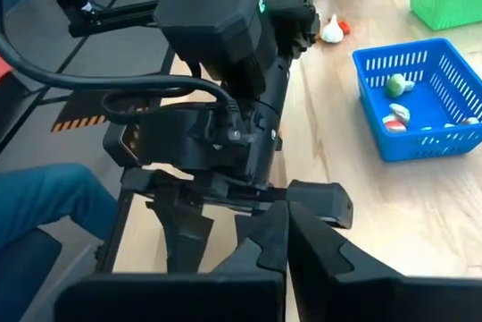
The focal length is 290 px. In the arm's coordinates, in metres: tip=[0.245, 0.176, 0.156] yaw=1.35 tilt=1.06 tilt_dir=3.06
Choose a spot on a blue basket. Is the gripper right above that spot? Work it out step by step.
Blue basket: pixel (450, 97)
Spot straight below the gripper: (324, 314)
Gap right in the image: about 0.174 m
Gap up in the image: about 0.219 m
Image right, in the arm's axes = (cos(yaw), sin(yaw)) = (cos(1.35), sin(1.35)) = (0.219, 0.976)
Image up, in the arm's axes = (-sin(yaw), cos(yaw)) = (-0.976, 0.219)
Move = gap right * image right + gap up * image up = 0.174 * (0.219, 0.976) + 0.219 * (-0.976, 0.219) = (-0.176, 0.218) m
Goal = tip + move = (0.245, 0.176) + (-0.176, 0.218) = (0.069, 0.394) m
Length of the move = sqrt((-0.176)^2 + 0.218^2) = 0.280 m
Lined up (within 0.02 m)? 0.280 >= 0.02, so no
